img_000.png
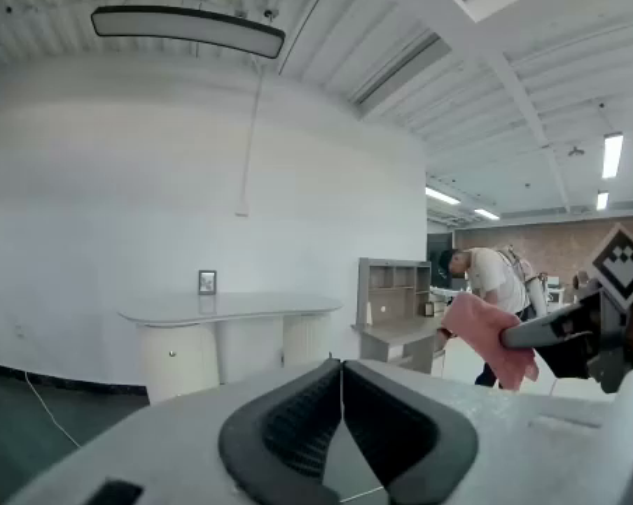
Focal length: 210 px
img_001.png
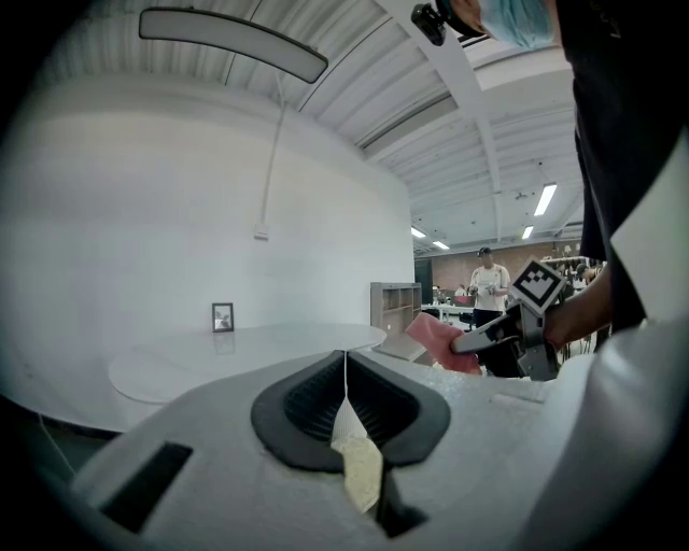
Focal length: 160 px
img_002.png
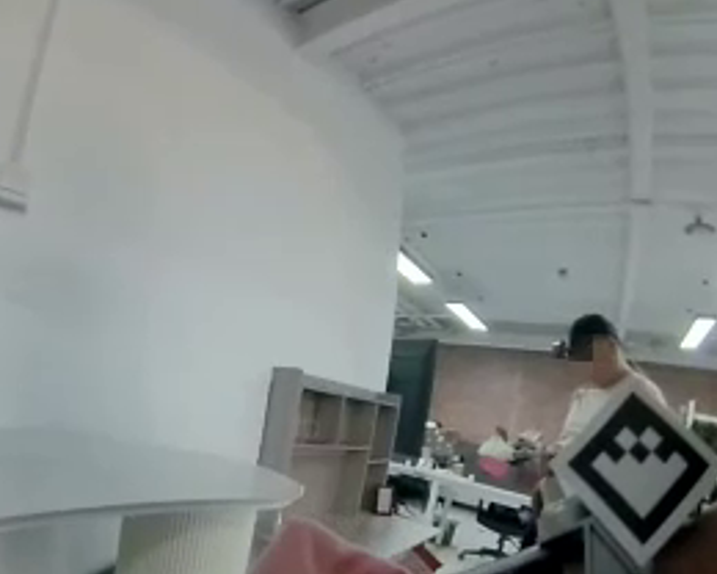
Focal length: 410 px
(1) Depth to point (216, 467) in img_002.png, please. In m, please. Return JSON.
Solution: {"value_m": 0.80}
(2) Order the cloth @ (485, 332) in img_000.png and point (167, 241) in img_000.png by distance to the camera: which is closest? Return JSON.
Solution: {"value": "cloth @ (485, 332) in img_000.png"}
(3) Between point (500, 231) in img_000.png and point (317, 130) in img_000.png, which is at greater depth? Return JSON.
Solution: {"value": "point (500, 231) in img_000.png"}
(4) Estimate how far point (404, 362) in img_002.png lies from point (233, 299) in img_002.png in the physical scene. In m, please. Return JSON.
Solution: {"value_m": 1.60}
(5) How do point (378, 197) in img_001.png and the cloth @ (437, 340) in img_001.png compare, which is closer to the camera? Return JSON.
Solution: {"value": "cloth @ (437, 340) in img_001.png"}
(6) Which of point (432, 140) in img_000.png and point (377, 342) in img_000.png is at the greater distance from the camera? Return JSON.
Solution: {"value": "point (432, 140) in img_000.png"}
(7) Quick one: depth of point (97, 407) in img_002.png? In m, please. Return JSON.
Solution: {"value_m": 0.88}
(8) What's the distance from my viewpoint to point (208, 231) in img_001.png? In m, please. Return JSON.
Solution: {"value_m": 0.72}
